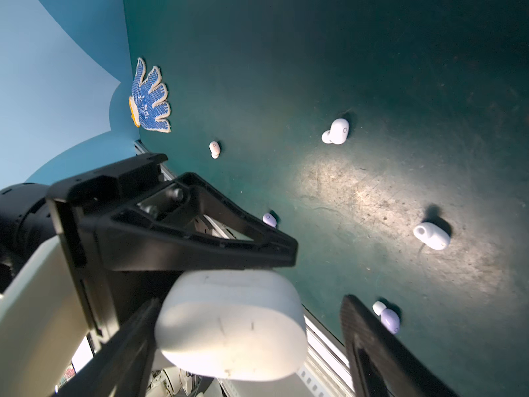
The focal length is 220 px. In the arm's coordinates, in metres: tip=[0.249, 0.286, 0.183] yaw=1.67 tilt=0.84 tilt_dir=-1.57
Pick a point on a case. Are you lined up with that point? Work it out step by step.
Case: pixel (232, 323)
Going straight down, the gripper lands at: (240, 308)
Error right in the image ≈ 0.007 m, after correcting for the viewing angle (in raw pixels, the point is left of the landing spot)
Error up in the image ≈ 0.007 m, after correcting for the viewing angle (in raw pixels, the point is below the landing spot)
Image right, in the arm's axes = (cos(yaw), sin(yaw)) = (cos(1.67), sin(1.67)) = (-0.099, 0.995)
Image up, in the arm's axes = (-sin(yaw), cos(yaw)) = (-0.995, -0.099)
Move = error right · image right + error up · image up = 0.007 · (-0.099, 0.995) + 0.007 · (-0.995, -0.099) = (-0.008, 0.006) m
Target = tip + move = (0.249, 0.286) + (-0.008, 0.006) = (0.241, 0.292) m
Distance to move = √((-0.008)² + 0.006²) = 0.010 m
Lined up (within 0.02 m)? 0.010 < 0.02, so yes
